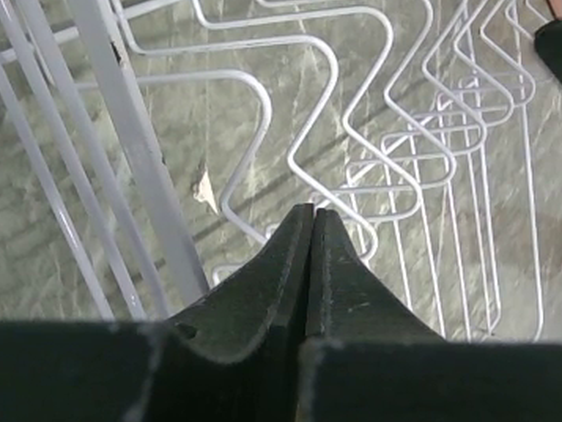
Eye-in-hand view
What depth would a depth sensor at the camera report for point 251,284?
Maybe 97 mm.
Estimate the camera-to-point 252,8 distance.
It's roughly 272 mm from the lens.
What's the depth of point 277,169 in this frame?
Depth: 300 mm.
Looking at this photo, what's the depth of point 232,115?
Estimated at 274 mm.
